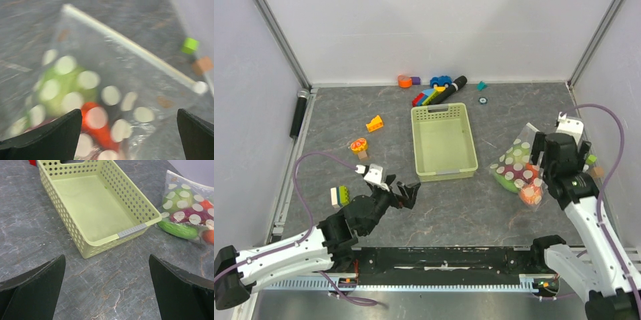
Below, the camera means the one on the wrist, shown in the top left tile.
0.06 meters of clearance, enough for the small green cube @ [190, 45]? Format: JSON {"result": true}
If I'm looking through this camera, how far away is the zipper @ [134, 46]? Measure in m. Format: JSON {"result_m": 0.269}
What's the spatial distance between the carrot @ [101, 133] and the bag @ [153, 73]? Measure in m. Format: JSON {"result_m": 0.115}
